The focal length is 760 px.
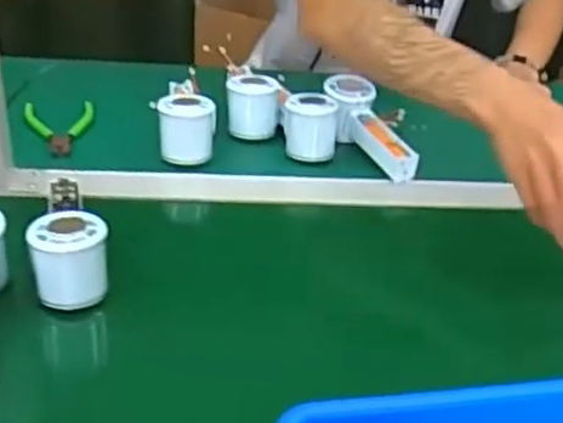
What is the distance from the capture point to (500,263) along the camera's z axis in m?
0.81

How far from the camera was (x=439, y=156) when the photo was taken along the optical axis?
36.24 inches

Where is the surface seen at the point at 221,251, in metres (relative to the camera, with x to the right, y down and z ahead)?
(-0.068, 0.044, 0.865)

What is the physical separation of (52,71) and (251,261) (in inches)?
16.47

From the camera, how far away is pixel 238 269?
0.87m

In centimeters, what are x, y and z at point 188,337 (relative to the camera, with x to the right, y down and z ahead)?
(-10.4, 14.1, 86.4)

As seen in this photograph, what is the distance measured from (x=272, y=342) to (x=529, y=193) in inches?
14.51

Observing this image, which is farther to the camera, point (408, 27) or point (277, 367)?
point (277, 367)

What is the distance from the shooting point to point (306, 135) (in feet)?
2.70

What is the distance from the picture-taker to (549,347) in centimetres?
77.3

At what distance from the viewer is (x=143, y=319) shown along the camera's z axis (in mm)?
854

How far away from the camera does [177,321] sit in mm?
861

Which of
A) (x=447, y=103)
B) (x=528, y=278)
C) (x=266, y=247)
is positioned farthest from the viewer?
(x=266, y=247)

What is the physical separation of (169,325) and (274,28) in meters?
0.56

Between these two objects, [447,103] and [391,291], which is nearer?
[447,103]

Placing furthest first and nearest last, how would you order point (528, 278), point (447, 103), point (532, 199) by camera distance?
point (528, 278), point (447, 103), point (532, 199)

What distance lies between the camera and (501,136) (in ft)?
2.12

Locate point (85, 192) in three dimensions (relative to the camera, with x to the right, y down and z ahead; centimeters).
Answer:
(-18.0, -1.7, 70.9)

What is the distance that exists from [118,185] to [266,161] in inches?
7.33

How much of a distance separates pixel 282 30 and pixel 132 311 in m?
0.56

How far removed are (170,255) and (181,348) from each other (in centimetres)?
10.6

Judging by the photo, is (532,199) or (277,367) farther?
(277,367)

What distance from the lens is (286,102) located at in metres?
0.82
